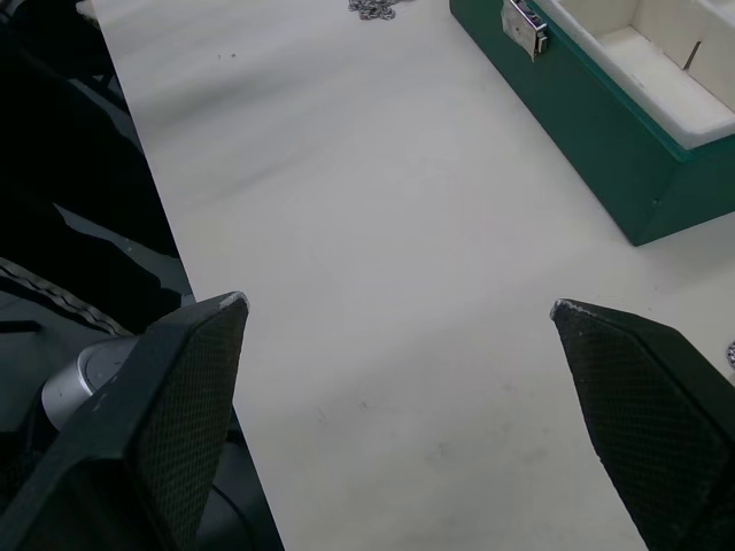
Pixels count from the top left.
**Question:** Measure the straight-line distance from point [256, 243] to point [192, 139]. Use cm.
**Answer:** 11.4

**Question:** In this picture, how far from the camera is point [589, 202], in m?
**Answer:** 0.216

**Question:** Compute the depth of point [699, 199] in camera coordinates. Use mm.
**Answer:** 180

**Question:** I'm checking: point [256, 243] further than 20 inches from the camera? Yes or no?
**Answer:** no

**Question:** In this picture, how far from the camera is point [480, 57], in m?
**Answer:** 0.282

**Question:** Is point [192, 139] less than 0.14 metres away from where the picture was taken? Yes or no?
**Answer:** no

